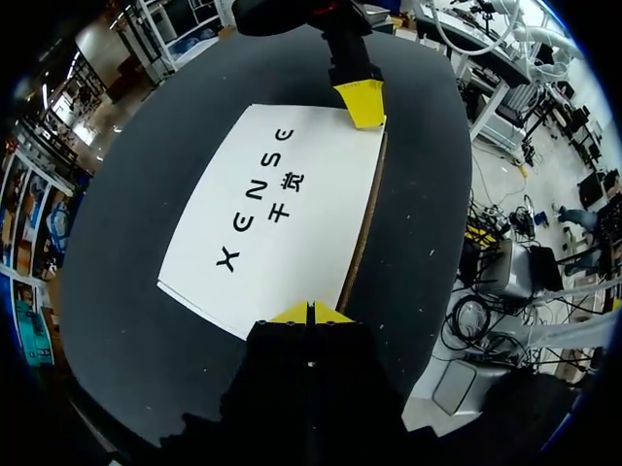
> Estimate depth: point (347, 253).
119 millimetres
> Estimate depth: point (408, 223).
172 millimetres
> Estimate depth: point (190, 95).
276 millimetres
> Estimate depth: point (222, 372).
141 millimetres
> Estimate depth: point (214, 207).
142 millimetres
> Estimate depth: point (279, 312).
113 millimetres
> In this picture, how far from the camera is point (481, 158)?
1047 millimetres
